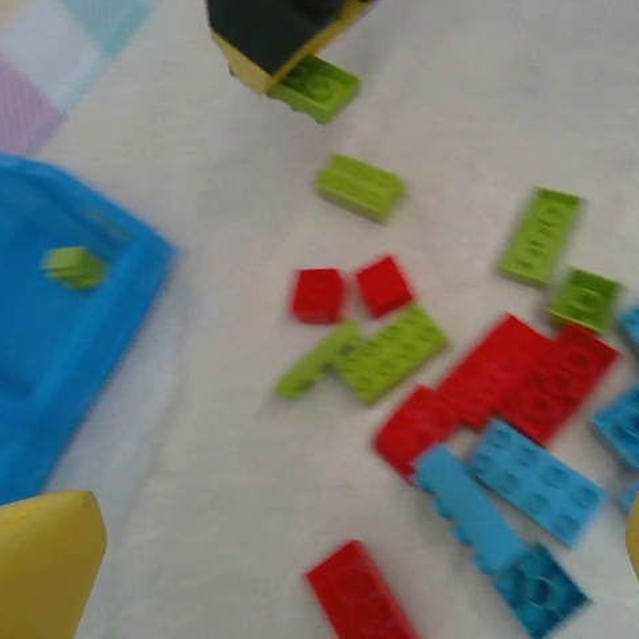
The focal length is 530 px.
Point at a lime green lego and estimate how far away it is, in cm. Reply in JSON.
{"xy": [531, 257], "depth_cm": 32.7}
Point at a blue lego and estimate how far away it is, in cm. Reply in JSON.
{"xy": [560, 499], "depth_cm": 25.5}
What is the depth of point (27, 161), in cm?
35.2
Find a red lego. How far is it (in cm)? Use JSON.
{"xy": [361, 606], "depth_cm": 25.7}
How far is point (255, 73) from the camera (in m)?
0.241
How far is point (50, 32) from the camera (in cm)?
56.6
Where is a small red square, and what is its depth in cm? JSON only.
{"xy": [382, 283], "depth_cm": 33.7}
